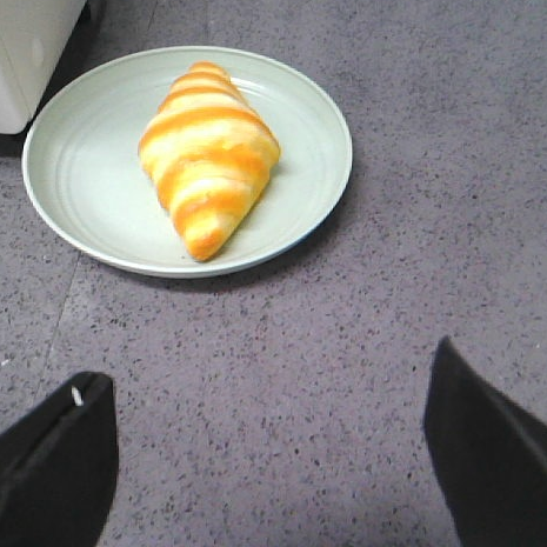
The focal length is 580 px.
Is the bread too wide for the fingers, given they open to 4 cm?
Yes
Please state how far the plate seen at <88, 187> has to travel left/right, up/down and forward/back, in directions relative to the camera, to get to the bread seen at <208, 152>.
Right: 7.7 cm, up: 1.6 cm and back: 3.6 cm
